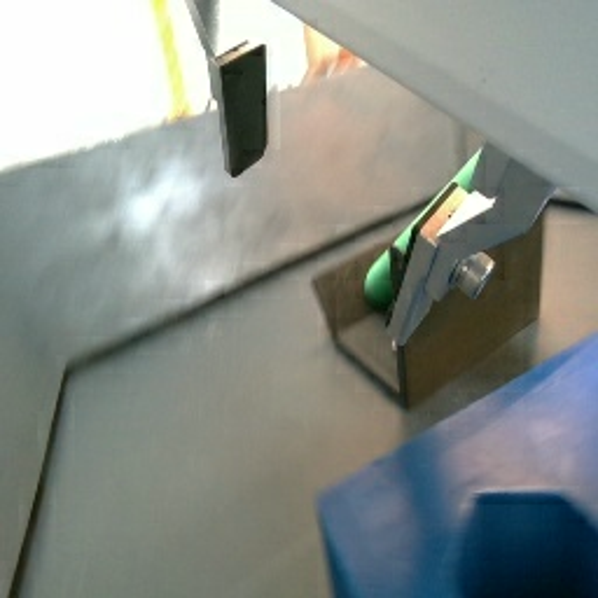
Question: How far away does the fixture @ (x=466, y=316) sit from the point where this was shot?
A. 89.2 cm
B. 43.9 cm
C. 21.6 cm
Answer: C

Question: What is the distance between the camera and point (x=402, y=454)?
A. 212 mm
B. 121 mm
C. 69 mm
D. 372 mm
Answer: B

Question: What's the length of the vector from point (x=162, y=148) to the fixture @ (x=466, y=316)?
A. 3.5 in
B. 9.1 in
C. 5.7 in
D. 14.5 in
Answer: D

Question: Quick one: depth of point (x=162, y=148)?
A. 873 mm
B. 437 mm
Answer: B

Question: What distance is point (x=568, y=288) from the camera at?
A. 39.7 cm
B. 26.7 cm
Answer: B

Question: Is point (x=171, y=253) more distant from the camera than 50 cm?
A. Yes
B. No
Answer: B

